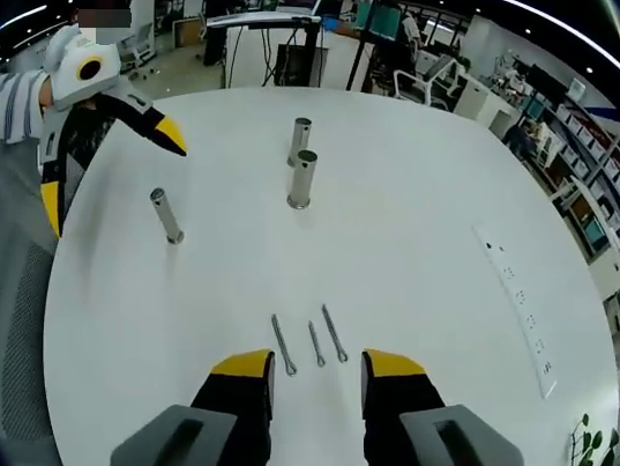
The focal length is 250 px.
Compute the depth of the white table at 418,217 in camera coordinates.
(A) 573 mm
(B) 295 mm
(B) 295 mm

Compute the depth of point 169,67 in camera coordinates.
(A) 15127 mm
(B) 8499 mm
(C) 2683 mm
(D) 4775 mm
(C) 2683 mm

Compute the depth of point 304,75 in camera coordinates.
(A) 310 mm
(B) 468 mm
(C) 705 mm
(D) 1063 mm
(C) 705 mm

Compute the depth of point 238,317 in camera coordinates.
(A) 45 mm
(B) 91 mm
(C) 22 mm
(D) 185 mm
(D) 185 mm

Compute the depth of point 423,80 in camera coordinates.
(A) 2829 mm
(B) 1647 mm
(B) 1647 mm

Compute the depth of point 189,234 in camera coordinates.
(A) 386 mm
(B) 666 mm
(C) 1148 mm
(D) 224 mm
(D) 224 mm

